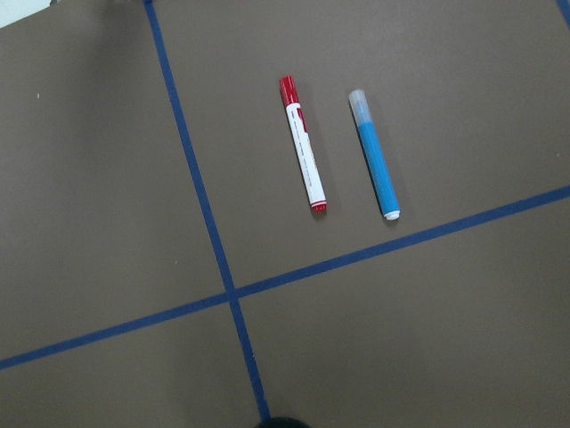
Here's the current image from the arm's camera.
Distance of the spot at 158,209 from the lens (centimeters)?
43.8 cm.

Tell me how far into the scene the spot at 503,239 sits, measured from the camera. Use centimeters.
37.3 cm.

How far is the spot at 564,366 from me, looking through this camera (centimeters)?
35.2 cm.

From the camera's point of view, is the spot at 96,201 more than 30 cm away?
Yes.

